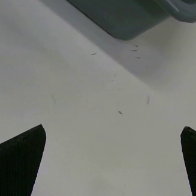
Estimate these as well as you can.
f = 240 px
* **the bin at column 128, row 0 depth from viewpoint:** 12 inches
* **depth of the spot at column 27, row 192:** 5 inches
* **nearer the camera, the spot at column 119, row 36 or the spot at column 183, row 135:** the spot at column 183, row 135
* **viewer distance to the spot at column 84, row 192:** 12 inches
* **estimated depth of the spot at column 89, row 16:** 15 inches
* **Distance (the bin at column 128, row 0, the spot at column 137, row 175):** 10 inches
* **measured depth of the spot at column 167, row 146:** 15 inches
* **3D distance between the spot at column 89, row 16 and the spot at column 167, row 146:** 10 inches
